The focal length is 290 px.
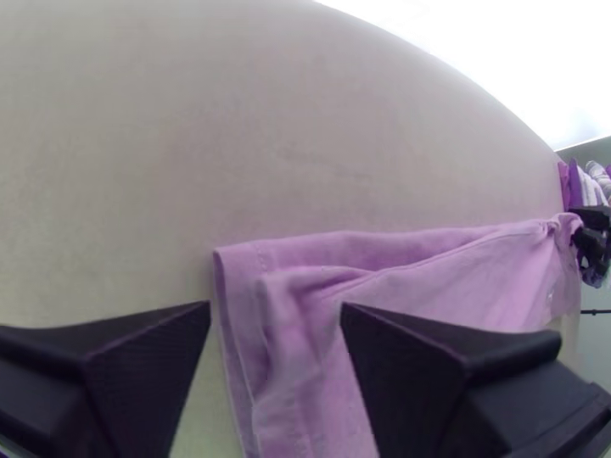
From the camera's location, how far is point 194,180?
122mm

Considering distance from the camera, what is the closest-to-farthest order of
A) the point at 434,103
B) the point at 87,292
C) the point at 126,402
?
1. the point at 126,402
2. the point at 87,292
3. the point at 434,103

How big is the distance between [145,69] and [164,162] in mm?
54

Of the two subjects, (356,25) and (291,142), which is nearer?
(291,142)

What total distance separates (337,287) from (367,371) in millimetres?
55

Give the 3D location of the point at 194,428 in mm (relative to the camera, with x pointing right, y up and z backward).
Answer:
(-49, -93, -105)

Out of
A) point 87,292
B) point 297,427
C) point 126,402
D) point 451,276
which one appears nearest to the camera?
point 126,402

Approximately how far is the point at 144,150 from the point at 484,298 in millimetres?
245

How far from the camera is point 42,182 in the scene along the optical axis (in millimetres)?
88

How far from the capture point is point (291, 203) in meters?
0.142

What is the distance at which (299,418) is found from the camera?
120 millimetres

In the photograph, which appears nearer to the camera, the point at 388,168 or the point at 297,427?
the point at 297,427

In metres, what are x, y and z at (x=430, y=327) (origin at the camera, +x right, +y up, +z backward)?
(0.033, -0.025, -0.068)

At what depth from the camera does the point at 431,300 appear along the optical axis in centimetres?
16.7

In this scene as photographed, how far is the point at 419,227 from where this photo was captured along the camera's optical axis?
0.183 metres

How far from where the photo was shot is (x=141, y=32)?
0.375 feet

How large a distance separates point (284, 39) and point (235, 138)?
0.082m

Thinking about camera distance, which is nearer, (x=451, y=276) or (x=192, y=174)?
(x=192, y=174)

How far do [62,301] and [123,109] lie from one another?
9.1 cm

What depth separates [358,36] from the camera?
188mm

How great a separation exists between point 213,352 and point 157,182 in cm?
7.8

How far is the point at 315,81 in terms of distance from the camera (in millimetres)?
160

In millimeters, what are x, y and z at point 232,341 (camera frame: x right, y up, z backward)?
(-30, -47, -114)
